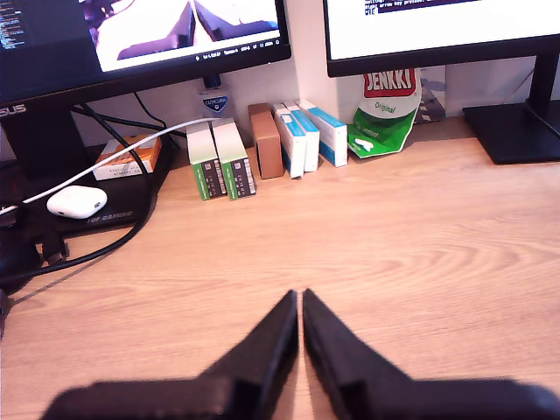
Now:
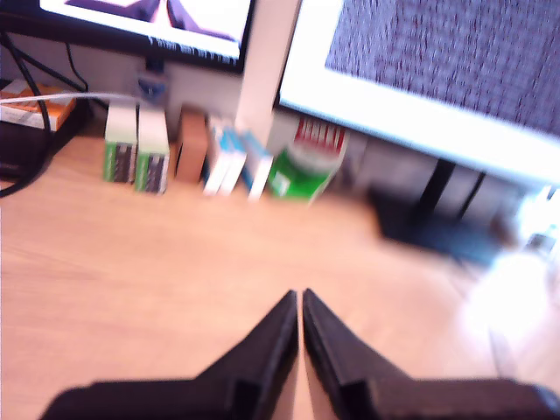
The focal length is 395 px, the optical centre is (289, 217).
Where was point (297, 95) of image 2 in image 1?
[349, 51]
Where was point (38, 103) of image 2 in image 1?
[131, 153]
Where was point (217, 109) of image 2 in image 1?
[280, 99]
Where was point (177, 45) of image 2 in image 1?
[220, 52]
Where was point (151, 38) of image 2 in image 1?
[197, 55]
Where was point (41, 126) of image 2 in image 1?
[139, 172]
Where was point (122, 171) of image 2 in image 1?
[214, 187]
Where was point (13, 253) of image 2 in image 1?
[148, 284]
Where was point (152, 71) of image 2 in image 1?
[212, 87]
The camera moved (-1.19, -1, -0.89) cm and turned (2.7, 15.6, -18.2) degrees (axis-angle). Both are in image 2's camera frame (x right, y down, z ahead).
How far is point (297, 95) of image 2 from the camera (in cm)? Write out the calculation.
Same point in image 1: (349, 51)
Lens distortion: small
With the camera's turn undone = (349, 51) rotated by (-2.7, -15.6, 18.2) degrees = (287, 85)
Shift in x = 287 - 297 = -10 px
Pixels from centre = 287 - 289 = -2 px
Depth = (focal length * move right - pixels from centre * move ahead) / shift = (395 * (-1.19) - (-2) * (-0.89)) / (-10) = (-470.05 - 1.78) / (-10) = -471.83 / (-10) = 47.2 cm
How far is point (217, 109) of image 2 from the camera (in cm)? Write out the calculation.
Same point in image 1: (280, 99)
Lens distortion: small
With the camera's turn undone = (280, 99) rotated by (-2.7, -15.6, 18.2) degrees = (208, 101)
Shift in x = 208 - 217 = -9 px, too small to triangulate
Estimated depth ~ 59.7 cm
